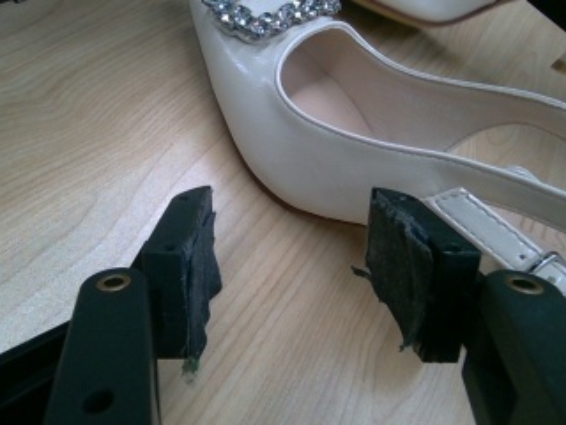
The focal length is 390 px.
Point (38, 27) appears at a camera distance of 0.16 m.
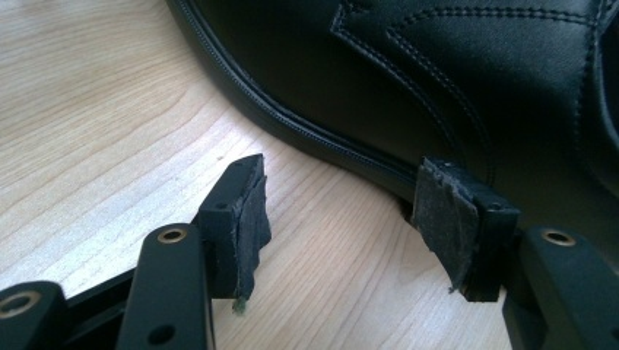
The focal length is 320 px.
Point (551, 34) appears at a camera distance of 0.08 m.
